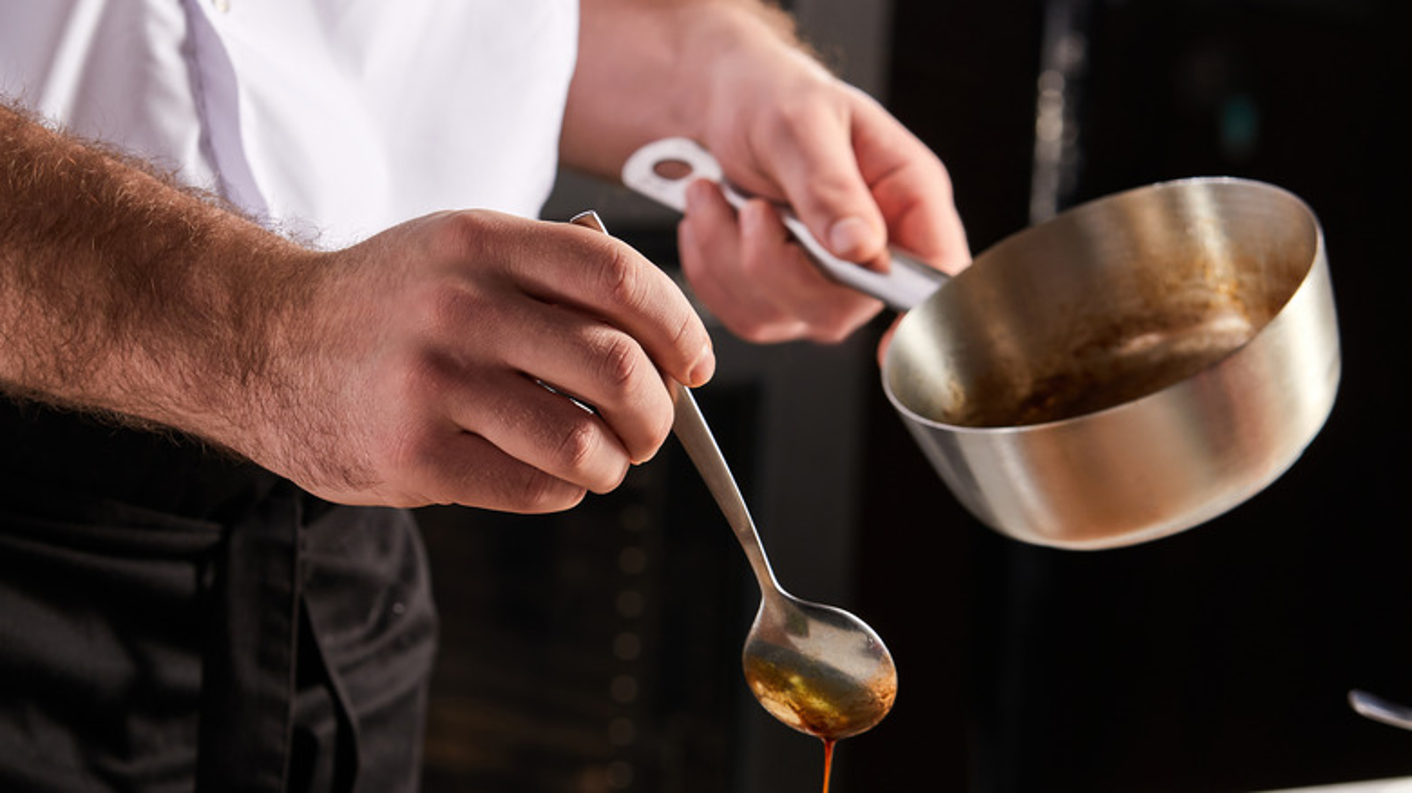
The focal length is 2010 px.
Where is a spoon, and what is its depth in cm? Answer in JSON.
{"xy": [788, 629], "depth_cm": 58.6}
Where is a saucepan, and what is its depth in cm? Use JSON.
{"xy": [1101, 352], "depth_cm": 68.8}
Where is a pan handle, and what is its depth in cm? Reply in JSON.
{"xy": [699, 163], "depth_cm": 74.0}
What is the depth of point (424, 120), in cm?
67.2
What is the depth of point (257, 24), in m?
0.62
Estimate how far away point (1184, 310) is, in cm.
67.8
